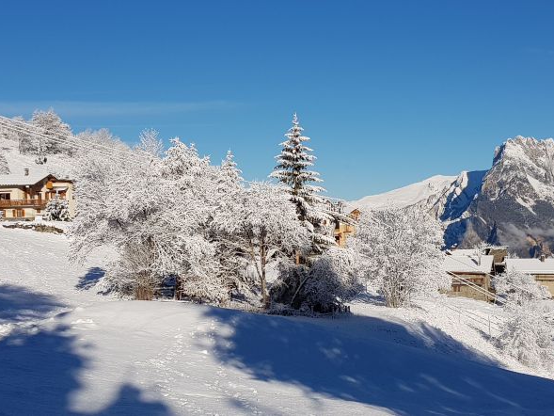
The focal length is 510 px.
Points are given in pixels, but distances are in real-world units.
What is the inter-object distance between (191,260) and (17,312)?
9.98 meters

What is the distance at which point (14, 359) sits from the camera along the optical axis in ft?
40.5

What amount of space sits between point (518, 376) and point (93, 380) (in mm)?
16634

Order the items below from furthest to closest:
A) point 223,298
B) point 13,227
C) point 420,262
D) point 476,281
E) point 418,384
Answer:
point 476,281
point 13,227
point 420,262
point 223,298
point 418,384

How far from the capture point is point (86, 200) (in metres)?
31.1

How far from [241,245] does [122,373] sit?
20.2 metres

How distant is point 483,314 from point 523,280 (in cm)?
2169

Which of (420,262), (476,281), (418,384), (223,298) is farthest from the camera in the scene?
(476,281)

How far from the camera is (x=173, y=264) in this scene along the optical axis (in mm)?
28314

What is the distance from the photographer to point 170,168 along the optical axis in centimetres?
3610

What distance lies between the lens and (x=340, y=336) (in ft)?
71.3

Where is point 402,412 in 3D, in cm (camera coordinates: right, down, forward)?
(301, 493, 1229)

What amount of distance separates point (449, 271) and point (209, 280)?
5029 centimetres

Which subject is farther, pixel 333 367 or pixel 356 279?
pixel 356 279

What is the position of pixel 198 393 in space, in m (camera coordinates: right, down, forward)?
(-1.75, 4.17, 11.48)

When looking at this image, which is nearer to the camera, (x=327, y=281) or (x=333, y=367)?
(x=333, y=367)

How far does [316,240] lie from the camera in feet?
112

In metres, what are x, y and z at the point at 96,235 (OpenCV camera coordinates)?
(-10.27, 1.58, 29.15)

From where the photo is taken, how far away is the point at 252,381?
557 inches

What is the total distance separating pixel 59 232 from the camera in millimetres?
55511

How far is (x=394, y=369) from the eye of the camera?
745 inches

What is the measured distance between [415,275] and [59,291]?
2839 centimetres

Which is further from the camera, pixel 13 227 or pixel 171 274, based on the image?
pixel 13 227
